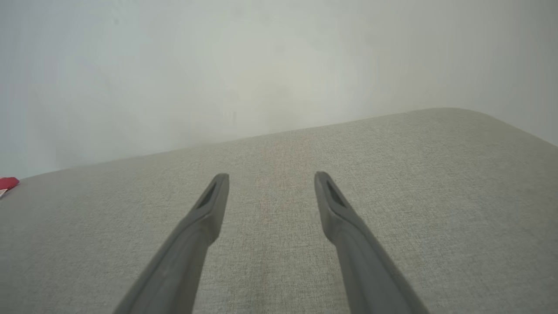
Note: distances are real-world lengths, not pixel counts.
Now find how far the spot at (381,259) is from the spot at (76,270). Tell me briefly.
~26.7 centimeters
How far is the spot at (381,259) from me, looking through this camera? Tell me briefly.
6.5 centimeters, roughly.
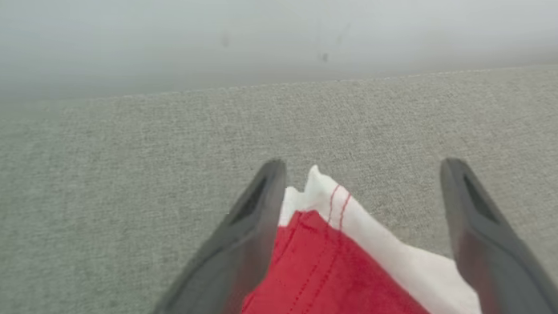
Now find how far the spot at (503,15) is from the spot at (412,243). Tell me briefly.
~34.9 centimeters
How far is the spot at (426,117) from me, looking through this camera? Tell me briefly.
21.7 centimeters, roughly.
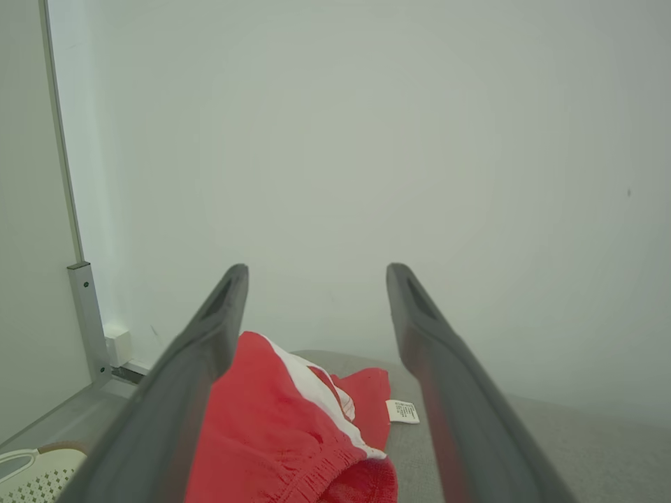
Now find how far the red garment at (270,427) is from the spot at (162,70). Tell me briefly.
~73.5 centimeters
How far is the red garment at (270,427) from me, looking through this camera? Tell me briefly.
23.4 centimeters, roughly.
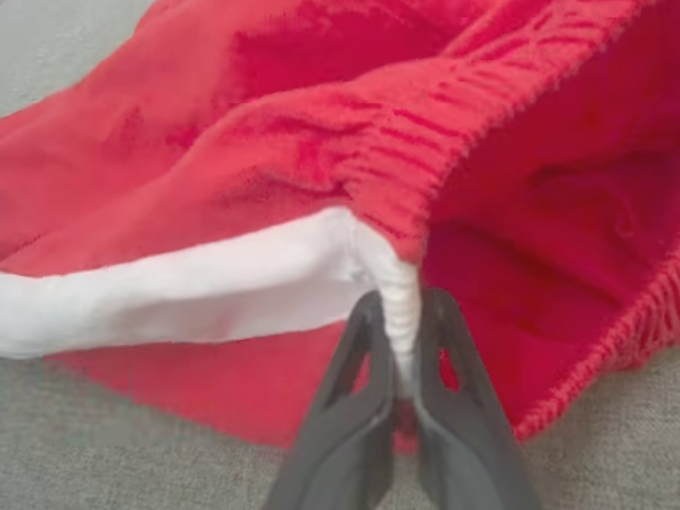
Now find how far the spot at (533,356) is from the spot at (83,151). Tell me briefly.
~18.9 centimeters
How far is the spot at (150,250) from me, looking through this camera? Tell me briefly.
17.0 centimeters, roughly.
